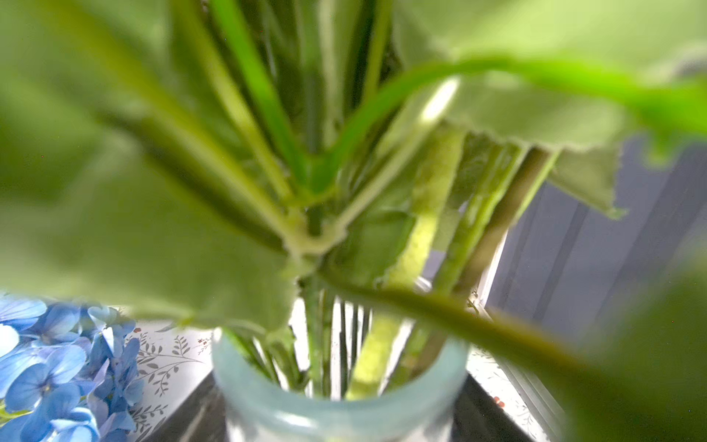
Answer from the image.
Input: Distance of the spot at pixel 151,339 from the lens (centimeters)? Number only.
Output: 29.1
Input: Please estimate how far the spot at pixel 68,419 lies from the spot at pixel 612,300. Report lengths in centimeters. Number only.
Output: 43.2
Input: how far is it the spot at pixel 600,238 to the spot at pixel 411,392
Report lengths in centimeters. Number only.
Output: 29.7
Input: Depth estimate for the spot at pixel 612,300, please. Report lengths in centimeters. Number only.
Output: 23.1
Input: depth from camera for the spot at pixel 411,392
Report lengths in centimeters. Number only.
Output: 6.1
